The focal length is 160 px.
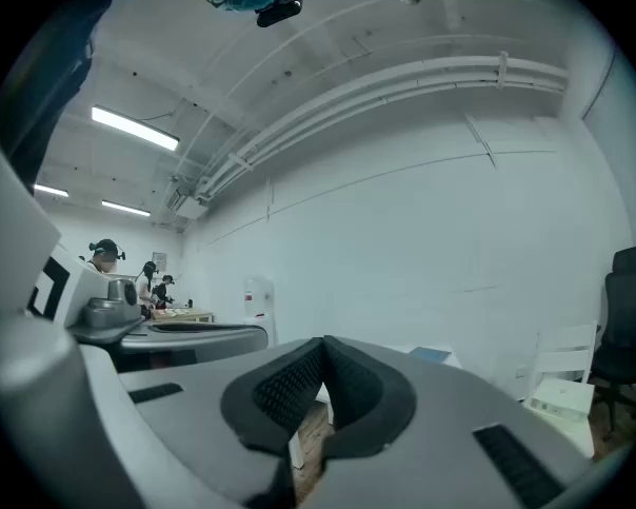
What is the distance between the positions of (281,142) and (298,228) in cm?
101.5

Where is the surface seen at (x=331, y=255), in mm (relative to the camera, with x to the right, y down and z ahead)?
(124, 10, 1489)

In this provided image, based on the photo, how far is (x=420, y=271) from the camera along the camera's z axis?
1.07 meters

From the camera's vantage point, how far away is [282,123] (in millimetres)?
1334

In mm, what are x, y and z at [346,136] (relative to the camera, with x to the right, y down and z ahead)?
(329, -1379, 1606)

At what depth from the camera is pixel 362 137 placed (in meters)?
1.49

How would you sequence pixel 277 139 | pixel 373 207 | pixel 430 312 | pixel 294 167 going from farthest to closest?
pixel 294 167 → pixel 277 139 → pixel 373 207 → pixel 430 312

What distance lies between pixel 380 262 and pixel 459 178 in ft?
3.21

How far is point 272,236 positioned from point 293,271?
1.880 ft

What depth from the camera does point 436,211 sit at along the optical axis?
105.0 cm

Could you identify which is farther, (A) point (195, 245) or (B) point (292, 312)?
(A) point (195, 245)

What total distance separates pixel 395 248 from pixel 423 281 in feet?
1.12

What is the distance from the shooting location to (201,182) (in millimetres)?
2365

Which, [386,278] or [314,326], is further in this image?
[314,326]

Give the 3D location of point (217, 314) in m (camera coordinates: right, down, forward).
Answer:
(-1.825, 1.075, 2.519)

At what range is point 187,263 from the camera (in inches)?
149.41

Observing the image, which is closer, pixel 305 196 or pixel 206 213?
pixel 305 196

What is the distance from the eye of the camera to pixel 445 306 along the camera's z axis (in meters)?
0.93

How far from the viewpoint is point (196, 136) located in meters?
1.60

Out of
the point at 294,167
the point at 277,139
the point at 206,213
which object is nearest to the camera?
the point at 277,139

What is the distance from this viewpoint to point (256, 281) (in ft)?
5.72

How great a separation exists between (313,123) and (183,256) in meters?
5.16

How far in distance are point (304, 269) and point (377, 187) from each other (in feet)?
3.48
